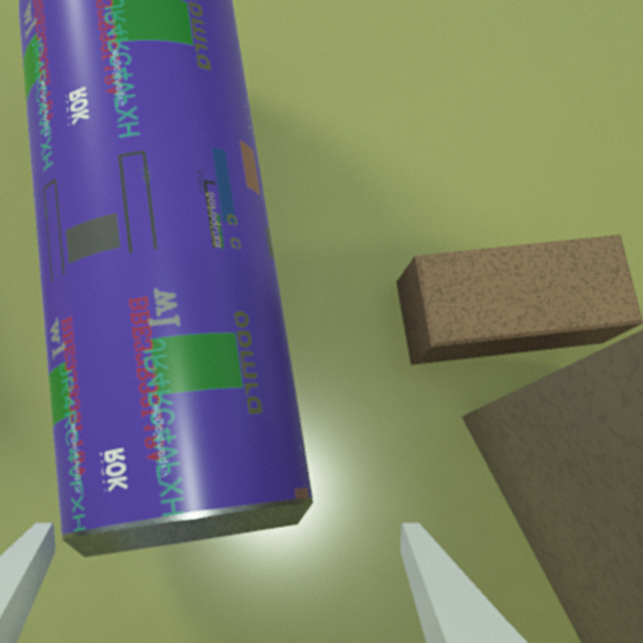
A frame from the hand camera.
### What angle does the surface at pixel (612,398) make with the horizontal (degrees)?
90

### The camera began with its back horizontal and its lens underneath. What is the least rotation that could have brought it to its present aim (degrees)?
17

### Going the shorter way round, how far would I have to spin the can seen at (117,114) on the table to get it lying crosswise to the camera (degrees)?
80

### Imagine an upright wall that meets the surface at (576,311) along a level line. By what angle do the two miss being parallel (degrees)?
90

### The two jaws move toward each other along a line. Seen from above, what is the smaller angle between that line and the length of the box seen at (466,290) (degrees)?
7

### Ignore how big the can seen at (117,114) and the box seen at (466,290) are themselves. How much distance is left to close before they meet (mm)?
34

